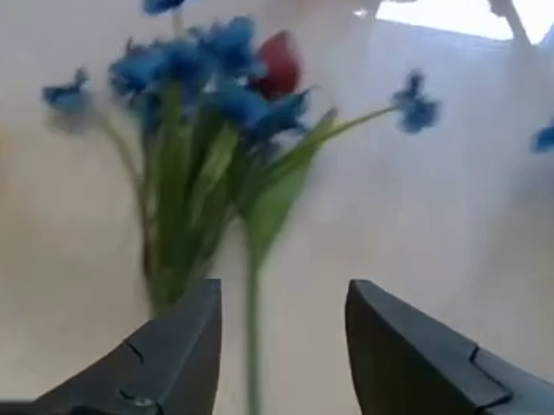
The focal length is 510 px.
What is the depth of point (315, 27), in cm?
39.1
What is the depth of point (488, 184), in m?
0.30
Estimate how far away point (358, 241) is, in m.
0.27
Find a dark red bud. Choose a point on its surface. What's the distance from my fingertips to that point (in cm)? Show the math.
Where the fingertips would meet: at (286, 304), depth ≈ 11.0 cm
Dark red bud: at (277, 57), depth ≈ 29.5 cm
Forward = object depth - fingertip depth = 29.5 - 11.0 = 18.5 cm
Right of the fingertips ≈ 1.2 cm
Down from the fingertips ≈ -10.9 cm
Total distance = √(forward² + right² + down²) = √(18.5² + 1.2² + (-10.9)²) = 21.5 cm
